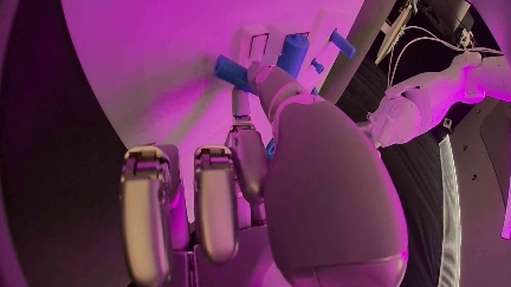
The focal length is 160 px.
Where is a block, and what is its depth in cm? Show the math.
Location: (292, 53)
Endpoints: (281, 49), (305, 57)
Size in pixels = √((305 − 281)² + (57 − 49)²) = 25 px
True size ≈ 2.4 cm
Depth = focal length × true size ÷ size in pixels = 160 × 2.4 ÷ 25 = 15.4 cm
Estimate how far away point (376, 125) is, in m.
0.32
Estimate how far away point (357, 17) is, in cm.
28.5
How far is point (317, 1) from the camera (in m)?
0.16
